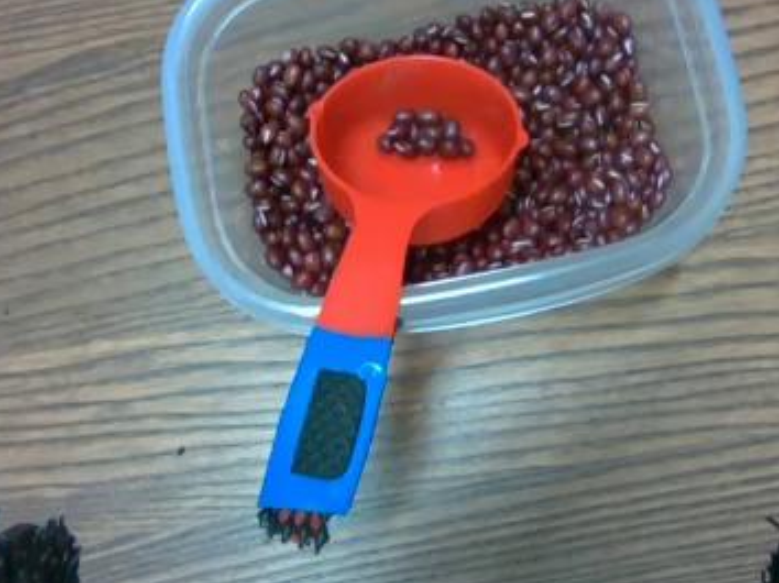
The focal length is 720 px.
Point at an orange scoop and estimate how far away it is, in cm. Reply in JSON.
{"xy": [414, 205], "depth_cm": 20.1}
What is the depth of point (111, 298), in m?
0.27
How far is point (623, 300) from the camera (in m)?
0.26
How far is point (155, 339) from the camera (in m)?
0.27
